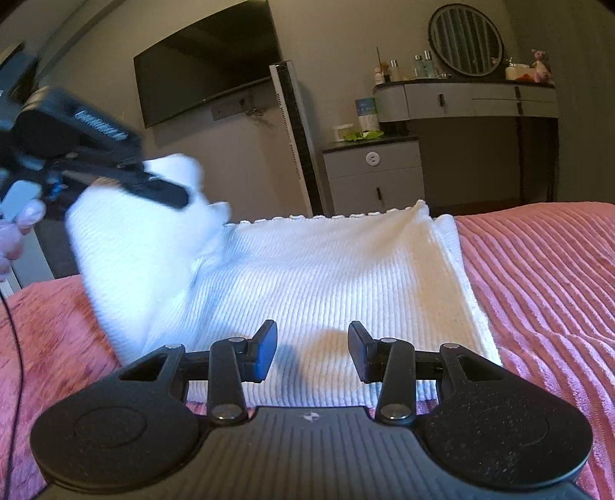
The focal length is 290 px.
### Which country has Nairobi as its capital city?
Kenya

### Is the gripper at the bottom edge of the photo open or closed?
Open

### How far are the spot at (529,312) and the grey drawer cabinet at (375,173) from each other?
Roughly 40.7 inches.

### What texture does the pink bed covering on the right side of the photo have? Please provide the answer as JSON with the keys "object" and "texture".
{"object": "pink bed covering", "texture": "ribbed"}

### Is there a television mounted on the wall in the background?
Yes, a television is mounted on the wall.

